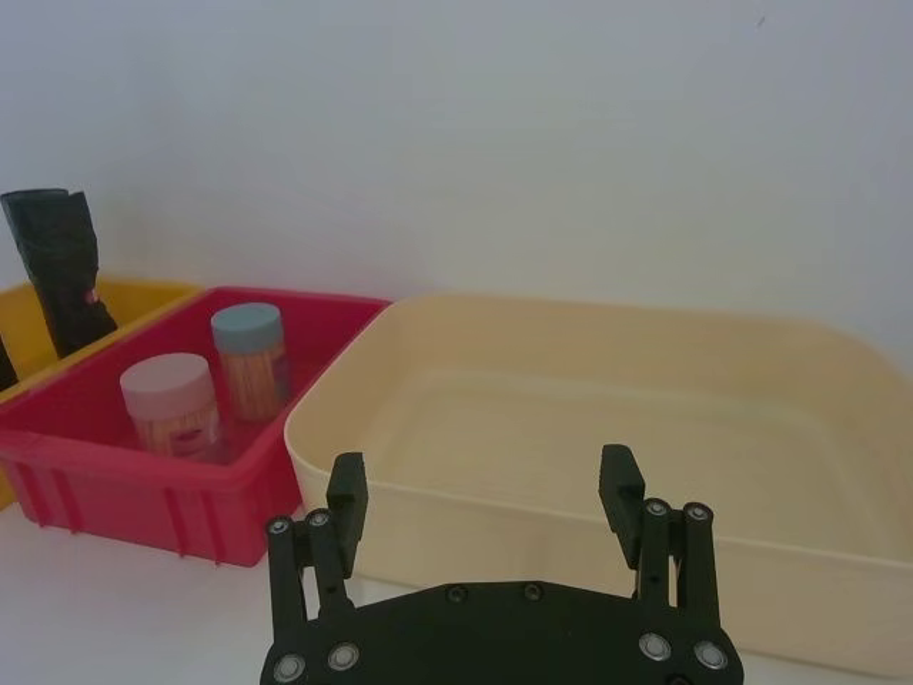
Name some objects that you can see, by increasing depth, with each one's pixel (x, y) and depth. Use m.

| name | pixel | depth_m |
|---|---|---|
| red plastic bin | [72, 458] | 0.288 |
| black plastic object | [52, 229] | 0.422 |
| beige plastic bin | [481, 425] | 0.436 |
| yellow plastic bin | [133, 303] | 0.524 |

